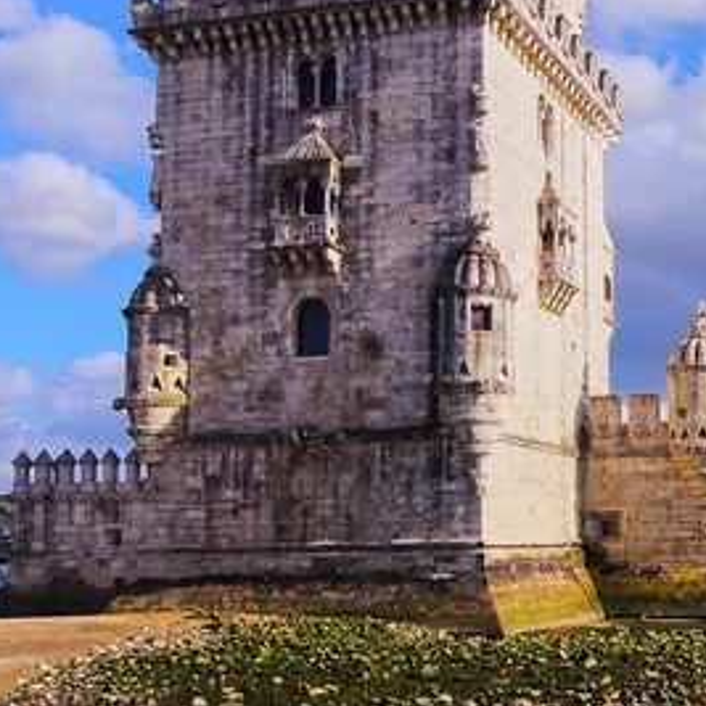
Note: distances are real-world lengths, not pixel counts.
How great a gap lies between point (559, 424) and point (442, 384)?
6.21 metres

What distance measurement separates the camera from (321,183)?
1237 inches

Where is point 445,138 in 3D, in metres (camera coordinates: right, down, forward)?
(2.19, -4.97, 30.73)

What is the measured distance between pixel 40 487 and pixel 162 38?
37.9ft

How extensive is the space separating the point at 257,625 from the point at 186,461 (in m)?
5.94

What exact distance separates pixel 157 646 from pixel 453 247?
38.2ft

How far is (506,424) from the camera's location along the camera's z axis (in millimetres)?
29927

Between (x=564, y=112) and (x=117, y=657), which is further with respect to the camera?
(x=564, y=112)

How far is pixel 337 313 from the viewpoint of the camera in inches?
1239

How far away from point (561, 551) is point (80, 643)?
13804 mm

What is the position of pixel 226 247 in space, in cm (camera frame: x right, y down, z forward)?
(-303, -255, 3279)

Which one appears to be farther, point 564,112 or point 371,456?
point 564,112

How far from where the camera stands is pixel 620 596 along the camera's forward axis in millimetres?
34944

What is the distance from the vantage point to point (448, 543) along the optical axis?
29.2 metres

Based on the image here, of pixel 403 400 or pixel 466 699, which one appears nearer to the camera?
pixel 466 699

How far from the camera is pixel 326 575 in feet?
98.9

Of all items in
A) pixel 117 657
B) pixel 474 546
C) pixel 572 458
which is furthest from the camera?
pixel 572 458

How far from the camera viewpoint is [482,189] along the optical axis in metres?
30.4

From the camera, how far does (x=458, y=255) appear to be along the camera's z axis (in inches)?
1180

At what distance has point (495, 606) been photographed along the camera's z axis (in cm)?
2841

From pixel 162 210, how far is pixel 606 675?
17651mm

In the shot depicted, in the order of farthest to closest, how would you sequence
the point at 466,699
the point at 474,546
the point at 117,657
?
the point at 474,546 → the point at 117,657 → the point at 466,699

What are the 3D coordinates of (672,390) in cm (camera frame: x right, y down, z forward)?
(882, 100, 3525)
